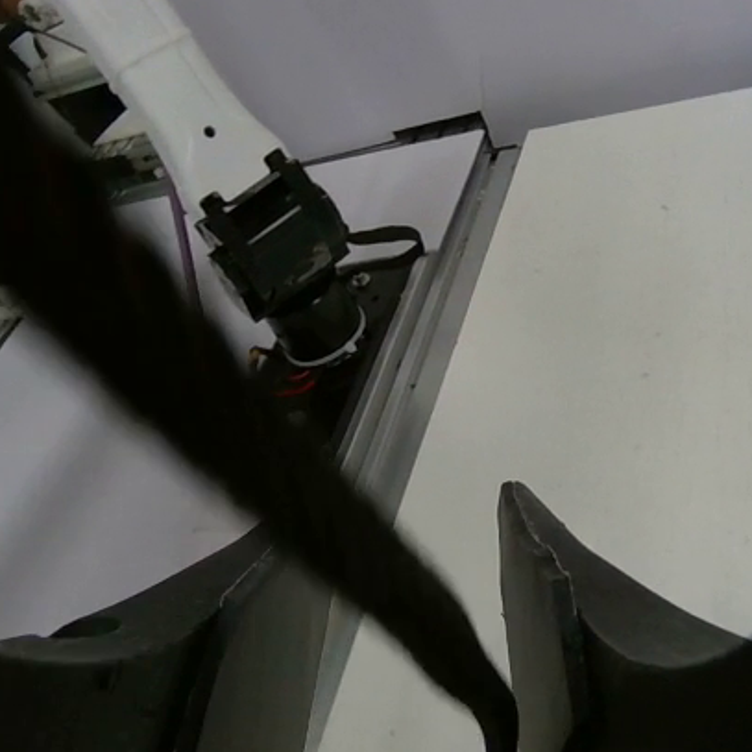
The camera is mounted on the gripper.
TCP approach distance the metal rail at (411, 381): 26.2 cm.
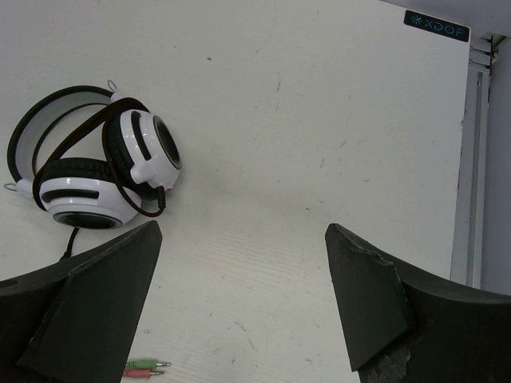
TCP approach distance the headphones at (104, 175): 12.3 cm.
